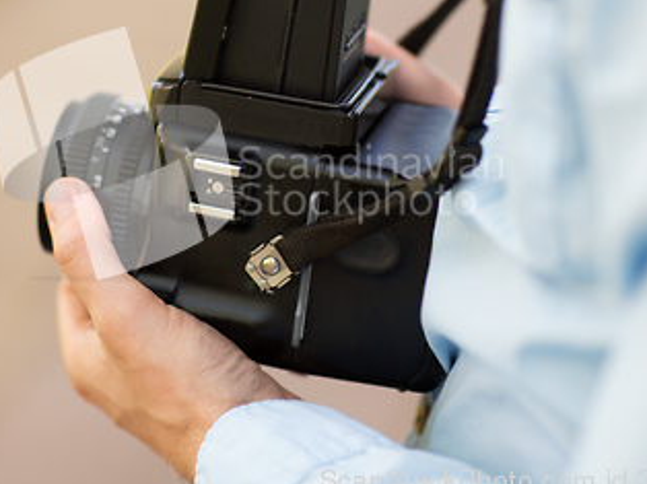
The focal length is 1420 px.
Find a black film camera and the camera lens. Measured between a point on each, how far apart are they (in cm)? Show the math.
Black film camera: at (270, 167), depth ≈ 53.7 cm
Camera lens: at (108, 165), depth ≈ 56.8 cm
Difference in the image plane ≈ 6.4 cm
Depth difference = 56.8 - 53.7 = 3.1 cm
Total distance = sqrt(difference in the image plane^2 + depth difference^2) = sqrt(6.4^2 + 3.1^2) = 7.1 cm
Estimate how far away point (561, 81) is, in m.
0.389
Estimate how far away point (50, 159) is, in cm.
57.9
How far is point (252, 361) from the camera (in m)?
0.560
